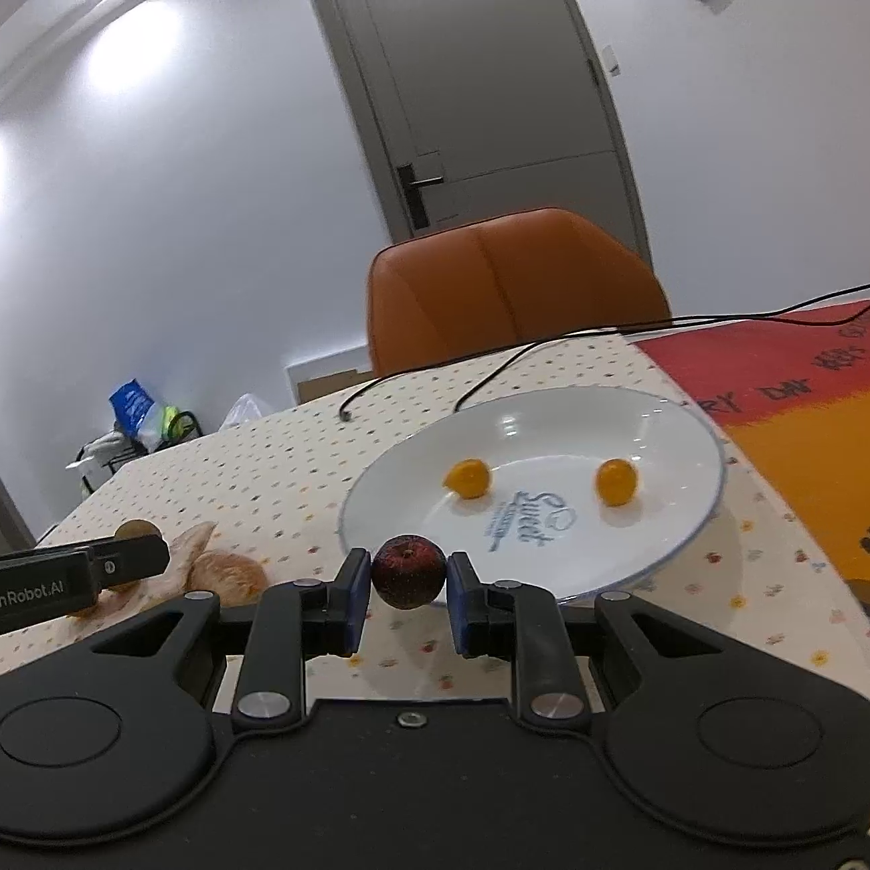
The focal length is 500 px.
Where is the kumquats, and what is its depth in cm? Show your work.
Position in the image: (468, 477)
Endpoints: (444, 479), (491, 479)
Span in pixels = 491 - 444 = 47 px
Actual span ~ 2.9 cm
Depth = focal length * actual span / span in pixels = 500 * 2.9 / 47 = 30.9 cm
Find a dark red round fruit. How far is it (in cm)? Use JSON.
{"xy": [408, 569], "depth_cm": 13.0}
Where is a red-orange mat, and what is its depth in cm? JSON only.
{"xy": [832, 468], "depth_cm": 22.2}
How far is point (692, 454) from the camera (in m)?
0.23
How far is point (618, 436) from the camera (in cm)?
29.5
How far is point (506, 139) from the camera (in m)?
1.44
